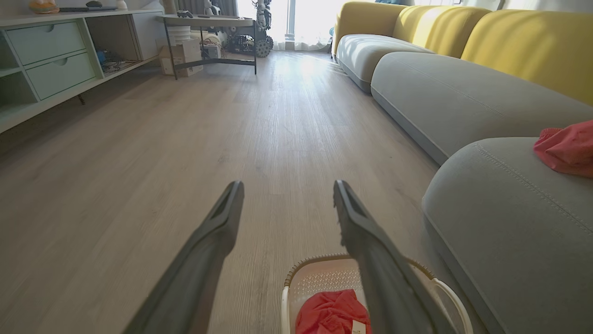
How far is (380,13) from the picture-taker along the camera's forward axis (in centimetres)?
243.4

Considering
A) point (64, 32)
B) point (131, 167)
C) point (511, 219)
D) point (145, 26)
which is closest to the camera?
point (511, 219)

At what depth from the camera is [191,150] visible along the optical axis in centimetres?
105.5

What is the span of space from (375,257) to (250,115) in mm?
1409

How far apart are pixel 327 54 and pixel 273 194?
314.1 cm

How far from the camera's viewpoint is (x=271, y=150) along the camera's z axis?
1.079 m

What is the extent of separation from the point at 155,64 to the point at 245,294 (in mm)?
2505

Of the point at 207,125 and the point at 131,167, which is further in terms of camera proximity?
the point at 207,125

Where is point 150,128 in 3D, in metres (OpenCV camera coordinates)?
(-0.775, -0.168, 1.209)

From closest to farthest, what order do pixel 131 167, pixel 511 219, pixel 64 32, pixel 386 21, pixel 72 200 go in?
pixel 511 219
pixel 72 200
pixel 131 167
pixel 64 32
pixel 386 21

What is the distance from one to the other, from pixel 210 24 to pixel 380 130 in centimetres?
157.6

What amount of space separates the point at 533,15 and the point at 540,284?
60.42 inches

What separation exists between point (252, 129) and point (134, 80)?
1412 millimetres

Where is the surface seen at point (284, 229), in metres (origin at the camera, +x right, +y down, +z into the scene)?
(-0.032, 0.217, 0.697)

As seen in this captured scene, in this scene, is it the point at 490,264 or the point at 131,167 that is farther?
the point at 131,167

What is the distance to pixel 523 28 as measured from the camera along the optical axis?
112.4 cm

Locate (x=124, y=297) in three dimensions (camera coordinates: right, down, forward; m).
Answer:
(-0.400, 0.325, 0.514)

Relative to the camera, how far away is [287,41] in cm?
343.7

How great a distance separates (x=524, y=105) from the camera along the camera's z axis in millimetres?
702

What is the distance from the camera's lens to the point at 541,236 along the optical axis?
13.51 inches

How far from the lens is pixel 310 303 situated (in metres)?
0.452

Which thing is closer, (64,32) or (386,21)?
(64,32)

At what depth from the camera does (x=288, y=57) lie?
3.041m
